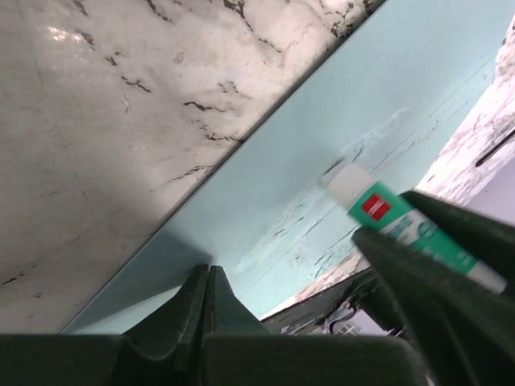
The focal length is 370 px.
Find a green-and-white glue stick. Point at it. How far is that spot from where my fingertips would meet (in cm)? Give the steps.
Where the fingertips would meet: pixel (208, 273), depth: about 14.9 cm
Green-and-white glue stick: pixel (363, 195), depth: about 14.7 cm
Forward = object depth - fingertip depth = 14.7 - 14.9 = -0.2 cm
Right of the fingertips: about 6.3 cm
Down from the fingertips: about -3.2 cm
Total distance = sqrt(forward^2 + right^2 + down^2) = sqrt((-0.2)^2 + 6.3^2 + (-3.2)^2) = 7.1 cm
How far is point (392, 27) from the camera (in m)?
0.111
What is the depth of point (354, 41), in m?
0.104
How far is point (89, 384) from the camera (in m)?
0.031
